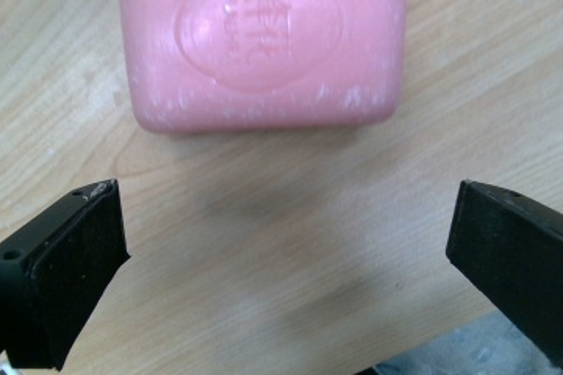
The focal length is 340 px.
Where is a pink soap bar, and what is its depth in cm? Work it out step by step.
Pixel: (241, 64)
Edges: (127, 66), (401, 66)
Size in the image = 401 - 127 = 274 px
Actual size ≈ 7.4 cm
Depth = focal length * actual size / size in the image = 340 * 7.4 / 274 = 9.2 cm
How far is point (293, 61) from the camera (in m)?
0.088
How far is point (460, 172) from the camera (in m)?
0.121
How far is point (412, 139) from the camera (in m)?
0.120
